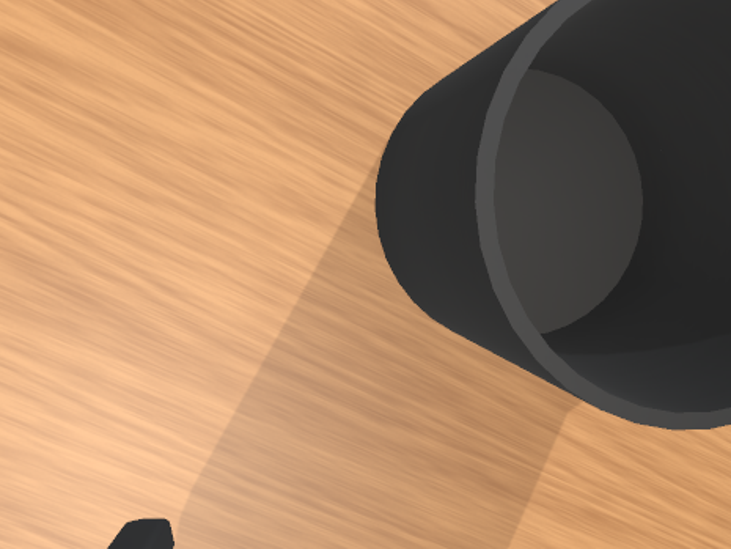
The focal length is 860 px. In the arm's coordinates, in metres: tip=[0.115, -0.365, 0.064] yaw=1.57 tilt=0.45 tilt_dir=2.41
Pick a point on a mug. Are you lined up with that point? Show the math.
Mug: at (656, 197)
Where the gripper would land: (389, 341)
Error right in the image ≈ 0.075 m
Error up in the image ≈ 0.037 m
Image right, in the arm's axes = (cos(yaw), sin(yaw)) = (cos(1.57), sin(1.57)) = (0.001, 1.000)
Image up, in the arm's axes = (-sin(yaw), cos(yaw)) = (-1.000, 0.001)
Move = error right * image right + error up * image up = 0.075 * (0.001, 1.000) + 0.037 * (-1.000, 0.001) = (-0.037, 0.075) m
New position = tip + move = (0.115, -0.365) + (-0.037, 0.075) = (0.078, -0.290) m
Length of the move = sqrt((-0.037)^2 + 0.075^2) = 0.084 m
Lined up (within 0.02 m)? 0.084 >= 0.02, so no
